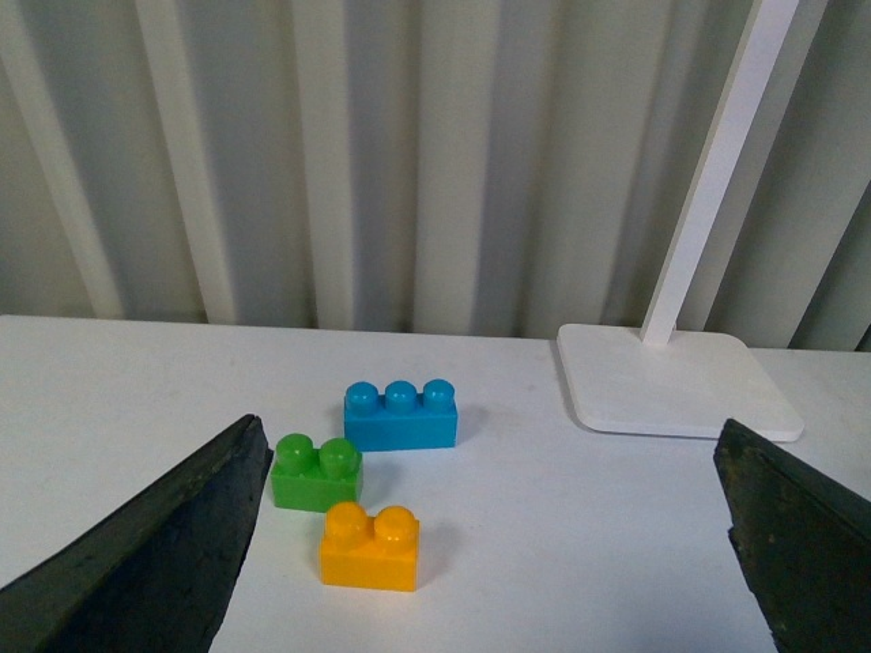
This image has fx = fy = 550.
Is a 50 cm forward movement of the gripper going to overshoot the blue brick at pixel [400, 418] with the fingertips? -> Yes.
State whether the green brick at pixel [313, 479] appears to the right or left of the fingertips in the image. -> Left.
If the green brick at pixel [313, 479] had to go to where the blue brick at pixel [400, 418] is, what would the move be in the camera's left/right, up/down and forward/back directions? -> Right: 6.0 cm / up: 3.5 cm / forward: 6.2 cm.
